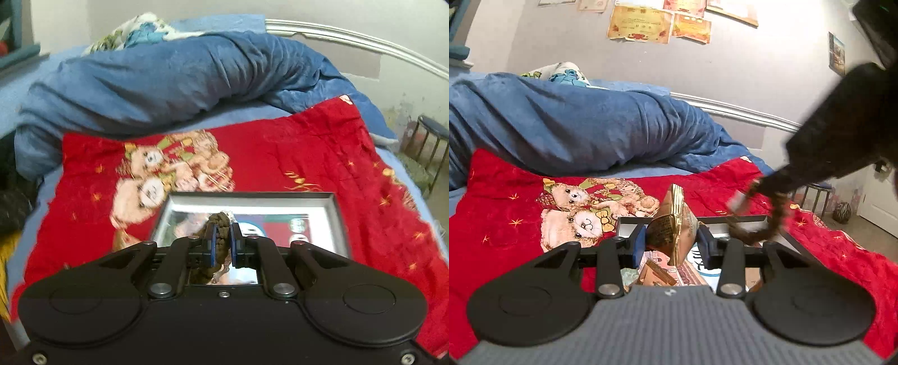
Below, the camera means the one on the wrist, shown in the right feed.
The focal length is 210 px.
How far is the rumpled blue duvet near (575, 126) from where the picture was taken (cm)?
54.9 cm
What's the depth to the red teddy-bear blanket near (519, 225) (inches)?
12.0 in
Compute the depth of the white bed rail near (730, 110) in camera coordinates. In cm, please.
127.5 cm
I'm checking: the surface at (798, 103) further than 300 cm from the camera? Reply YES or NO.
NO
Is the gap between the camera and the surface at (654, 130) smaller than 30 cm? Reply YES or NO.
NO
